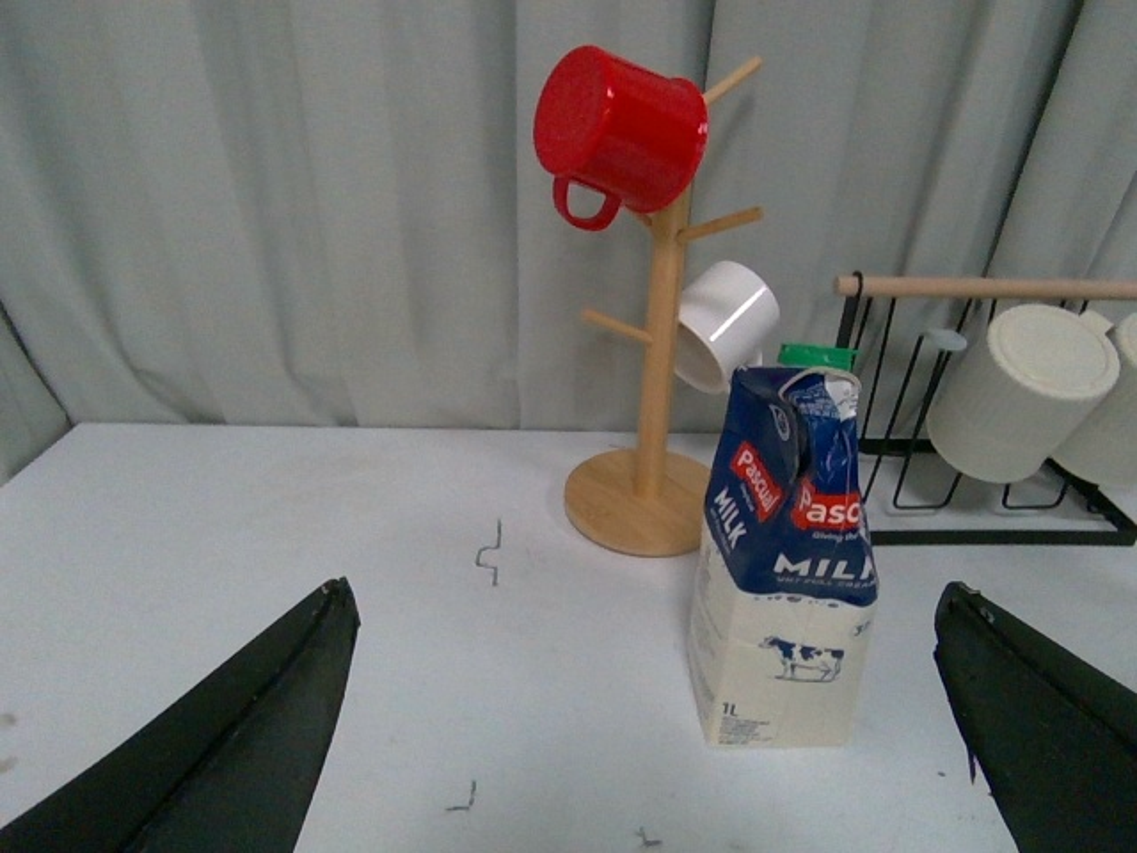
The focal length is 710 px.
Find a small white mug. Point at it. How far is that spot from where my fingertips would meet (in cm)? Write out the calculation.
Where the fingertips would meet: pixel (630, 587), depth: about 10.2 cm
Small white mug: pixel (729, 310), depth: about 47.3 cm
Ahead = object depth - fingertip depth = 47.3 - 10.2 = 37.1 cm
Right of the fingertips: about 9.8 cm
Down from the fingertips: about -10.6 cm
Straight-line distance = sqrt(ahead^2 + right^2 + down^2) = sqrt(37.1^2 + 9.8^2 + (-10.6)^2) = 39.8 cm
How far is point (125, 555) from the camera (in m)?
0.483
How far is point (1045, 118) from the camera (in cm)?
47.2
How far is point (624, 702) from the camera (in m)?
0.386
